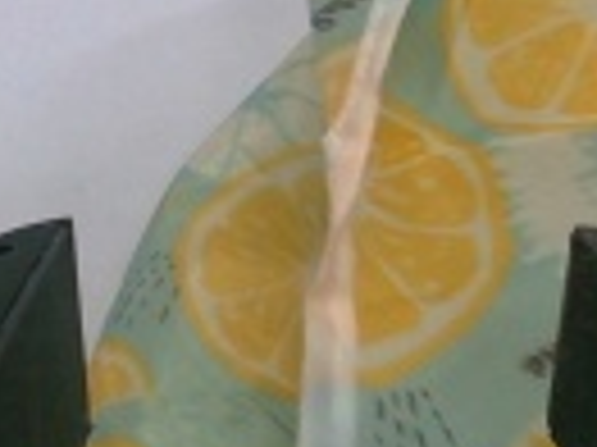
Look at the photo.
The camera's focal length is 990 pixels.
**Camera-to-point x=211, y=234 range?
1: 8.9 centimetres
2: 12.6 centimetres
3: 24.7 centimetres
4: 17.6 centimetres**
4

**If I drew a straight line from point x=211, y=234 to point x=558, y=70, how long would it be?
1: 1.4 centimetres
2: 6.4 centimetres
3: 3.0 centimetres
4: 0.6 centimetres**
2

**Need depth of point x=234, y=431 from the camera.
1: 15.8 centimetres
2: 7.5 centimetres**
1

